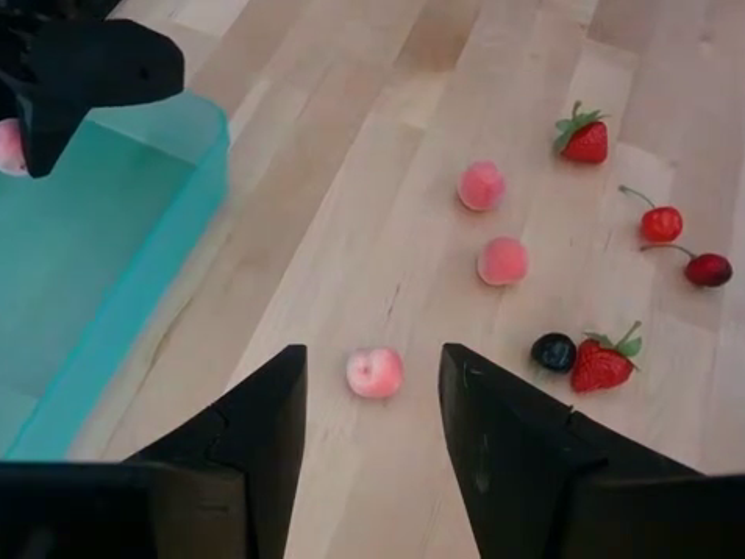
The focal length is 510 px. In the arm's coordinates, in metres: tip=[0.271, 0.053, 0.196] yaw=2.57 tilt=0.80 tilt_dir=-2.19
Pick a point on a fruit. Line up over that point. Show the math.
Fruit: at (5, 145)
Where the gripper would land: (325, 468)
Error right in the picture ≈ -0.188 m
Error up in the picture ≈ 0.165 m
Picture right, in the arm's axes = (cos(yaw), sin(yaw)) = (cos(2.57), sin(2.57)) = (-0.841, 0.541)
Picture up, in the arm's axes = (-sin(yaw), cos(yaw)) = (-0.541, -0.841)
Move = error right × picture right + error up × picture up = -0.188 × (-0.841, 0.541) + 0.165 × (-0.541, -0.841) = (0.069, -0.240) m
Goal = tip + move = (0.271, 0.053) + (0.069, -0.240) = (0.340, -0.187) m
Length of the move = √(0.069² + (-0.240)²) = 0.250 m
Lined up already (within 0.02 m)? 0.250 ≥ 0.02, so no
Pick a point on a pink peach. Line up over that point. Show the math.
Pink peach: at (377, 372)
Where the gripper would land: (325, 468)
Error right in the picture ≈ 0.028 m
Error up in the picture ≈ 0.050 m
Picture right, in the arm's axes = (cos(yaw), sin(yaw)) = (cos(2.57), sin(2.57)) = (-0.841, 0.541)
Picture up, in the arm's axes = (-sin(yaw), cos(yaw)) = (-0.541, -0.841)
Move = error right × picture right + error up × picture up = 0.028 × (-0.841, 0.541) + 0.050 × (-0.541, -0.841) = (-0.051, -0.027) m
Goal = tip + move = (0.271, 0.053) + (-0.051, -0.027) = (0.220, 0.026) m
Length of the move = √((-0.051)² + (-0.027)²) = 0.058 m
Lined up already (within 0.02 m)? 0.058 ≥ 0.02, so no
